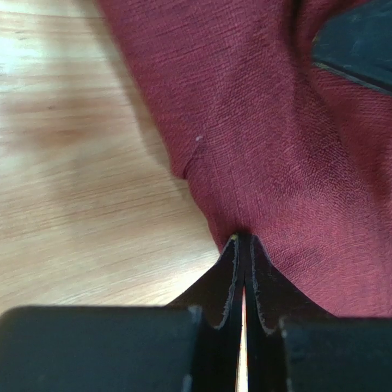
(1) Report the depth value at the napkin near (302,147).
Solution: 5.5 inches
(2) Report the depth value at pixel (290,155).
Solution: 5.5 inches
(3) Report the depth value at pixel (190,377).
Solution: 1.2 inches
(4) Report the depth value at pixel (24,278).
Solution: 5.1 inches
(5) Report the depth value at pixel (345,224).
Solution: 6.4 inches
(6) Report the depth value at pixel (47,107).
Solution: 4.3 inches
